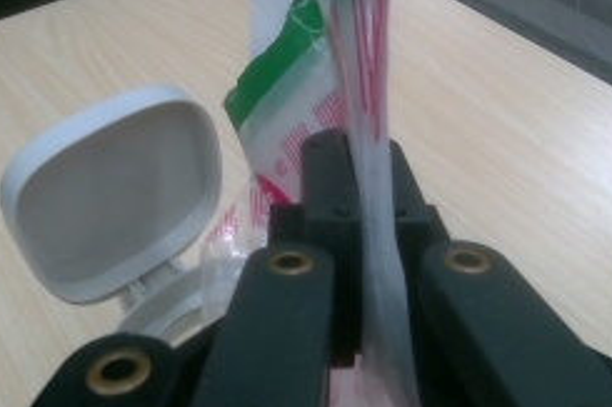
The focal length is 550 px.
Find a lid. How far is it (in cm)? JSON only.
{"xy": [113, 181], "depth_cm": 17.7}
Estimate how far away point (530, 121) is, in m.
0.433
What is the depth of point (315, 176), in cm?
9.4
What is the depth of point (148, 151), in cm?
18.0
